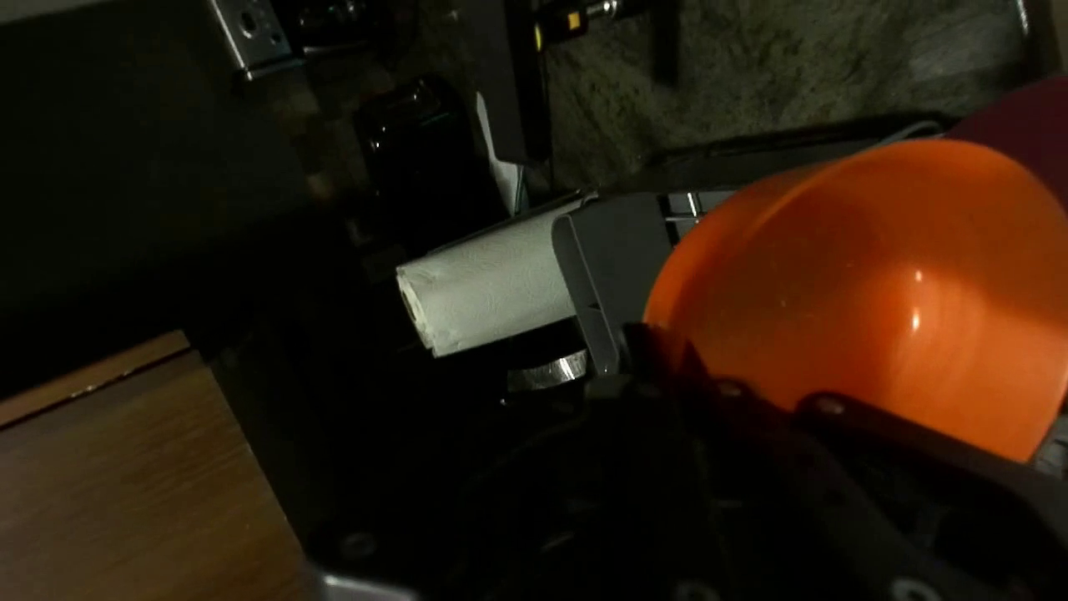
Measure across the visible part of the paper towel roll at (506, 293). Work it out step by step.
Physical size ≈ 13.8 cm
Edges: (486, 233), (519, 332)
Size in pixels = √((519 − 486)² + (332 − 233)²) = 104 px
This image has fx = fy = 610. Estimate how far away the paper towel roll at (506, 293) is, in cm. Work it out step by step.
Depth = focal length × physical size / size in pixels = 610 × 13.8 / 104 = 80.9 cm
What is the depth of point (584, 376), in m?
1.086
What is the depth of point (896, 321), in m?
0.198
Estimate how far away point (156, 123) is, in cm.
142.5
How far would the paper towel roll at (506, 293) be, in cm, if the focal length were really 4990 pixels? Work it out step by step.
Depth = focal length × physical size / size in pixels = 4990 × 13.8 / 104 = 662.1 cm
